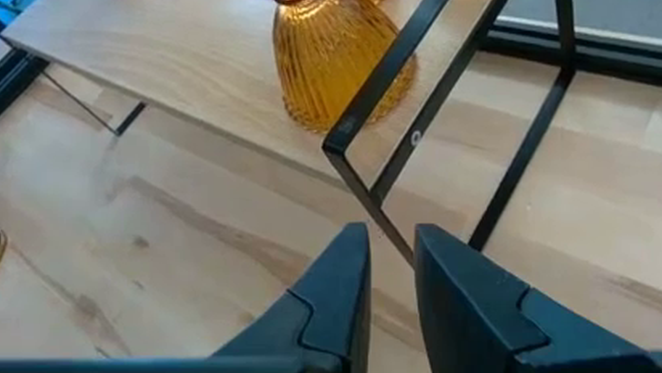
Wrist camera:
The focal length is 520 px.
lens-to-point at x=436, y=208 distance: 14.5 inches.
distance from camera to the point at x=119, y=32: 14.6 inches.
the point at x=381, y=348 depth: 13.2 inches.
range to the point at x=248, y=176: 18.0 inches.
larger camera distance the point at x=640, y=340 or the point at x=415, y=354: The point at x=415, y=354.
